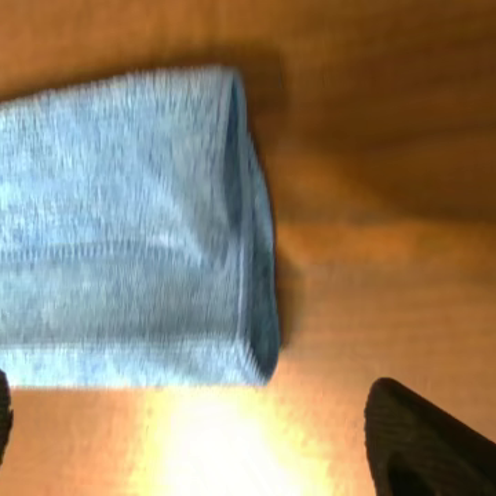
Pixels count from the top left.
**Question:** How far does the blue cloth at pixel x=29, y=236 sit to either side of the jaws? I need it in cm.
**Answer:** 6.4 cm left.

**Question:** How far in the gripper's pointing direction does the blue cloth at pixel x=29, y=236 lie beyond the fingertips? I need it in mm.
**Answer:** Approx. 95 mm.

